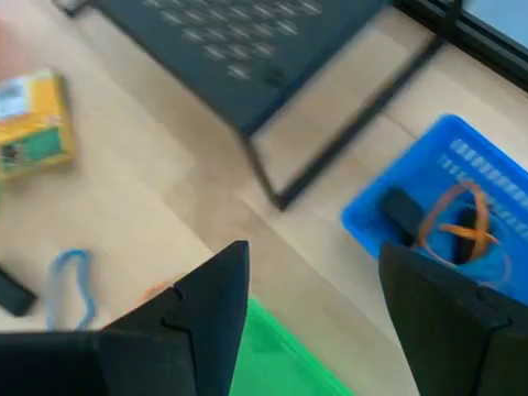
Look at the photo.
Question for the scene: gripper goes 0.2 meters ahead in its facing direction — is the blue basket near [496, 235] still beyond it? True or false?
False.
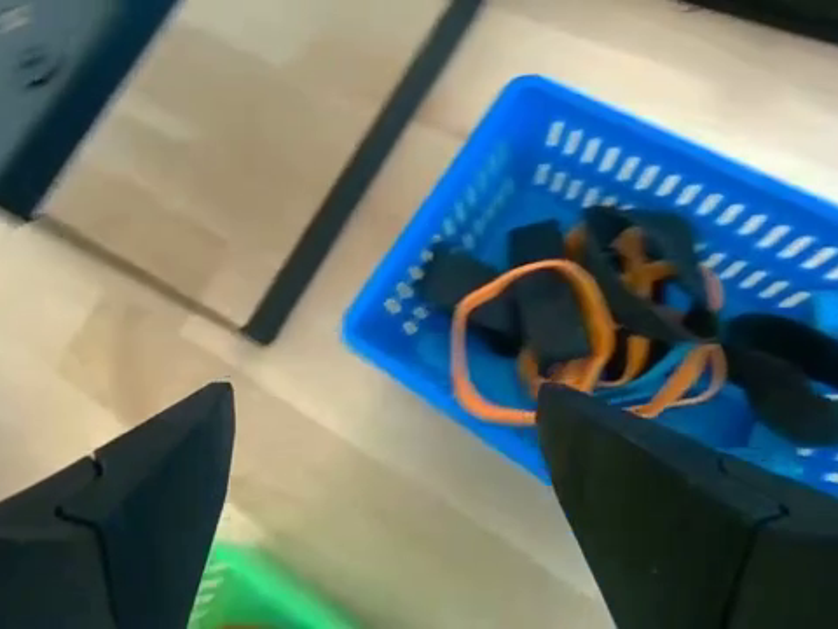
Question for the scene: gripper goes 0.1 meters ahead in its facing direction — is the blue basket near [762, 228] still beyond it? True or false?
False.
